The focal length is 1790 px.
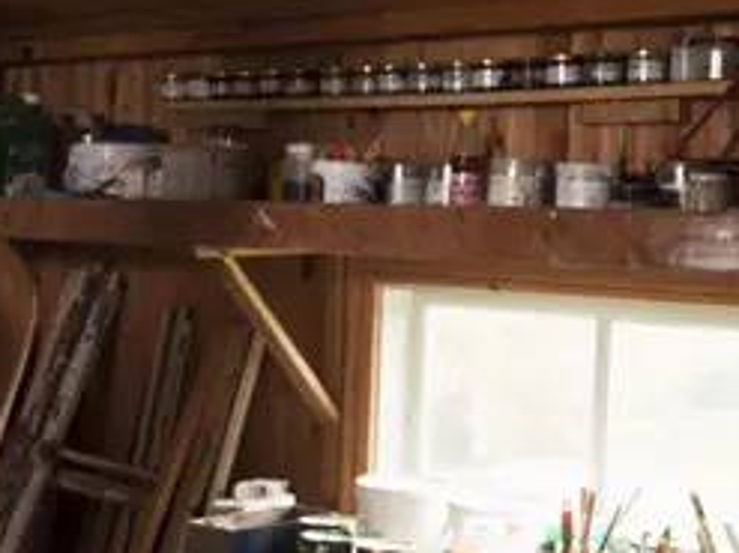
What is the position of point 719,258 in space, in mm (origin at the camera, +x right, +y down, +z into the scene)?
(552, -28, 2889)

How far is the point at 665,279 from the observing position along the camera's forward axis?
3516mm

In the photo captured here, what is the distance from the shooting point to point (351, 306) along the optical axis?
4.02 m

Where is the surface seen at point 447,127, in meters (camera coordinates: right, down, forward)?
(0.16, -0.31, 3.76)

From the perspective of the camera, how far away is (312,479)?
410 centimetres

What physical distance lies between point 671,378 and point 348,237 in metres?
0.73

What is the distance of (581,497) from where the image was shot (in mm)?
3488

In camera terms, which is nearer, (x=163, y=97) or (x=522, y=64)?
(x=522, y=64)

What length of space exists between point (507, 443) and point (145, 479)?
35.4 inches

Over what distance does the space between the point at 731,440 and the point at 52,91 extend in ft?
6.85

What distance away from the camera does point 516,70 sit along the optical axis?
3520 mm

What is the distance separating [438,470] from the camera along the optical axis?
3.98 m

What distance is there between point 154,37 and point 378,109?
0.75 meters

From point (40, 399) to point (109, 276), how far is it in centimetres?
36

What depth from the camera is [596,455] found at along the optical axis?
371 centimetres

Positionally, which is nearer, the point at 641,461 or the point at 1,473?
the point at 641,461

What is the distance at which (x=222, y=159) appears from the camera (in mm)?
3863

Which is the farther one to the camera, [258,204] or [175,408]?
[175,408]

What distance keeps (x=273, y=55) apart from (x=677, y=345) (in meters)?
1.17

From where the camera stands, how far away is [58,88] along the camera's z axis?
4675mm

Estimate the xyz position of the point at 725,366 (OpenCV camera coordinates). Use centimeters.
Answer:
(69, 18, 354)
